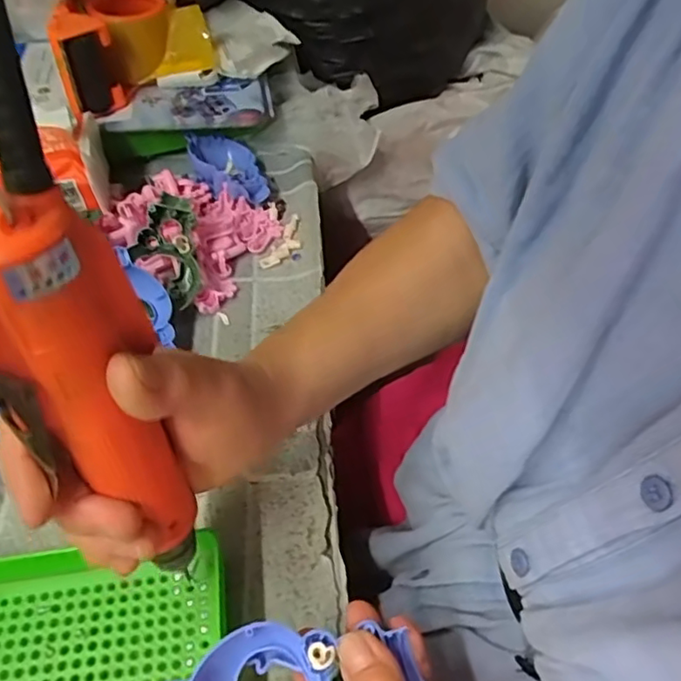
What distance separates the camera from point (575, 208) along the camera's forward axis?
0.26m

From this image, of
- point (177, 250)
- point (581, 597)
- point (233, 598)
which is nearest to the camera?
point (581, 597)

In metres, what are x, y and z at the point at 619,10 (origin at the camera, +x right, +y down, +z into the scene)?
(0.109, -0.129, 0.235)

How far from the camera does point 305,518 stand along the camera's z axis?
35.7 centimetres

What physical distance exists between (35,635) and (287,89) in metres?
0.51

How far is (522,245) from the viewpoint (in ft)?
0.96

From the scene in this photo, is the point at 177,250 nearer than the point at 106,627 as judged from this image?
No

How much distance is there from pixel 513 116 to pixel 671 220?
0.428 feet

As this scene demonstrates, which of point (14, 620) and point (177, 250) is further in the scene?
point (177, 250)

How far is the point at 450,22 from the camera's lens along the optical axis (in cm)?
61.8

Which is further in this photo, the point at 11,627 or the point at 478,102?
the point at 478,102

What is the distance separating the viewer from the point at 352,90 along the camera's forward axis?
0.60 m

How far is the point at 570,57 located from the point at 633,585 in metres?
0.22

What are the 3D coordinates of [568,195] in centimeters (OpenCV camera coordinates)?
(10.0, -6.4, 26.6)

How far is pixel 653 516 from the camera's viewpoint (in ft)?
0.68

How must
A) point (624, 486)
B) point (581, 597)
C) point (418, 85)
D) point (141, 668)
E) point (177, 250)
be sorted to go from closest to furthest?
point (624, 486) < point (581, 597) < point (141, 668) < point (177, 250) < point (418, 85)

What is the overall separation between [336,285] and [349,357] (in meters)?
0.06

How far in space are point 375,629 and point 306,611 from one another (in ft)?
0.28

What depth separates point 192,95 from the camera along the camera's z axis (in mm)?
532

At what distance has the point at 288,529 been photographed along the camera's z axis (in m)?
0.35

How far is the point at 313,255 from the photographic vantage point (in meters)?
0.48

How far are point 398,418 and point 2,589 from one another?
11.32 inches

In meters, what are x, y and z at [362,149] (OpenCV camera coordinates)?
(0.021, -0.183, 0.570)
